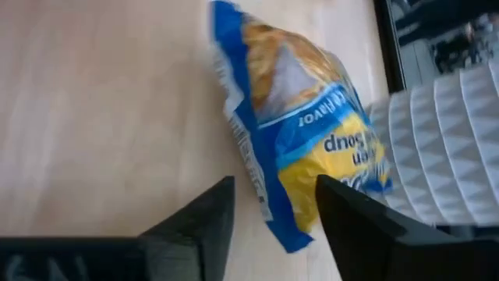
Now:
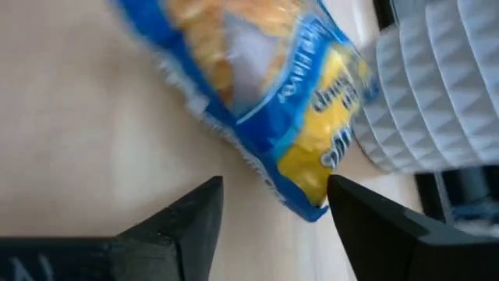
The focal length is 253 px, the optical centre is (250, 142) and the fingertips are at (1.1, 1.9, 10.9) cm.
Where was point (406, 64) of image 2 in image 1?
[414, 129]
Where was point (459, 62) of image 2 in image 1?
[461, 135]
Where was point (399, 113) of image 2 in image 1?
[405, 170]
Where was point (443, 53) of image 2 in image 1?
[447, 125]
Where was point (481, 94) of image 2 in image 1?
[478, 165]
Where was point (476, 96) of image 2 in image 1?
[474, 166]
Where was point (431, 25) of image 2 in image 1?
[437, 100]
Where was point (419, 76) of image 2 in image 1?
[425, 142]
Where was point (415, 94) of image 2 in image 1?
[420, 156]
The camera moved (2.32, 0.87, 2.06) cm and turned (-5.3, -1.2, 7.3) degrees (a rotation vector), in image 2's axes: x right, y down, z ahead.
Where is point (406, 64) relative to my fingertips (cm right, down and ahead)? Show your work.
Match in image 1: (414, 129)
Lens distortion: small
Without the rotation = (414, 129) rotated by (5.3, 1.2, -7.3) degrees = (419, 83)
Parallax in y = 83 - 64 = 19 px
Pixels from centre = 83 - 142 = -59 px
Depth = (focal length × move down - pixels from centre × move ahead) / parallax = (253 × 0.87 - (-59) × 2.06) / 19 = (220.11 - (-121.54)) / 19 = 341.65 / 19 = 18.0 cm
Right of the camera = (x - centre x) × depth / focal length = (406 - 250) × 18.0 / 253 = 11.1 cm
Down from the camera = (y - centre y) × depth / focal length = (64 - 142) × 18.0 / 253 = -5.5 cm
From the fingertips = (right, down, depth) - fingertips = (11.1, -5.5, 18.0) - (1.1, 1.9, 10.9) = (10.0, -7.4, 7.1) cm
Would the fingertips close on that exact spot? no
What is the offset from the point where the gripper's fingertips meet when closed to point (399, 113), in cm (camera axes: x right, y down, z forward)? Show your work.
Match in image 1: (405, 170)
Lens distortion: small
Without the rotation = (405, 170) rotated by (5.3, 1.2, -7.3) degrees = (413, 126)
Parallax in x = 413 - 399 = 14 px
Pixels from centre = 413 - 250 = 163 px
Depth = (focal length × move right - pixels from centre × move ahead) / parallax = (253 × 2.32 - 163 × 2.06) / 14 = (586.96 - 335.78) / 14 = 251.18 / 14 = 17.9 cm
Right of the camera = (x - centre x) × depth / focal length = (399 - 250) × 17.9 / 253 = 10.5 cm
Down from the camera = (y - centre y) × depth / focal length = (113 - 142) × 17.9 / 253 = -2.1 cm
From the fingertips = (right, down, depth) - fingertips = (10.5, -2.1, 17.9) - (1.1, 1.9, 10.9) = (9.4, -4.0, 7.0) cm
Would the fingertips close on that exact spot? no
